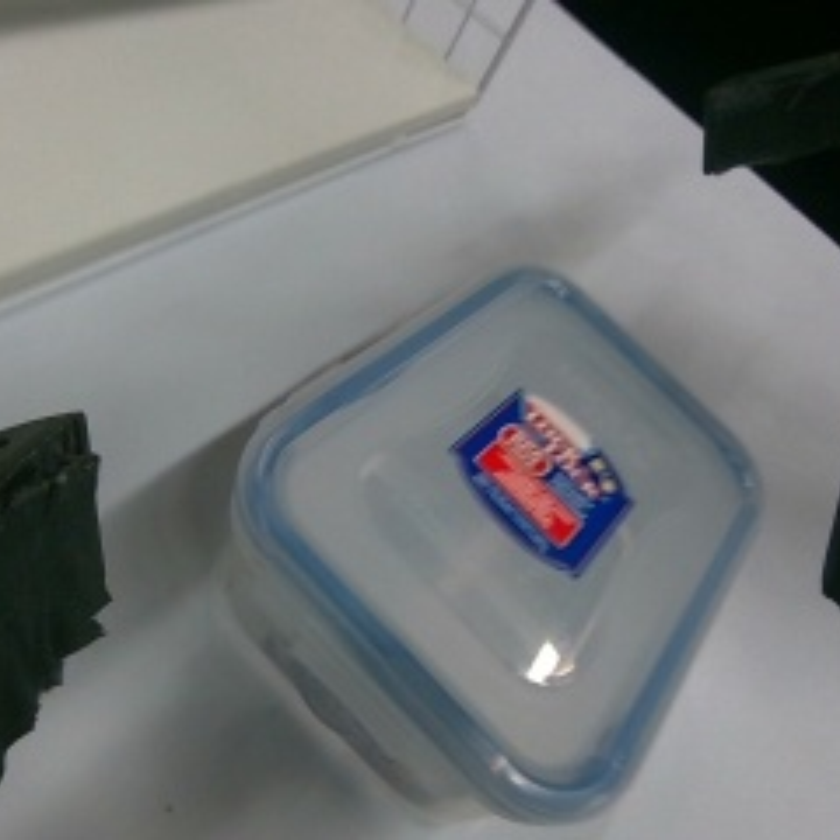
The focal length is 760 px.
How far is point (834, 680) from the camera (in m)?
0.239
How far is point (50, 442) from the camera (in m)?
0.083
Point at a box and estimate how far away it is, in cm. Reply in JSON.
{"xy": [498, 526], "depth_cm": 15.2}
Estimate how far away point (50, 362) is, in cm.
18.8
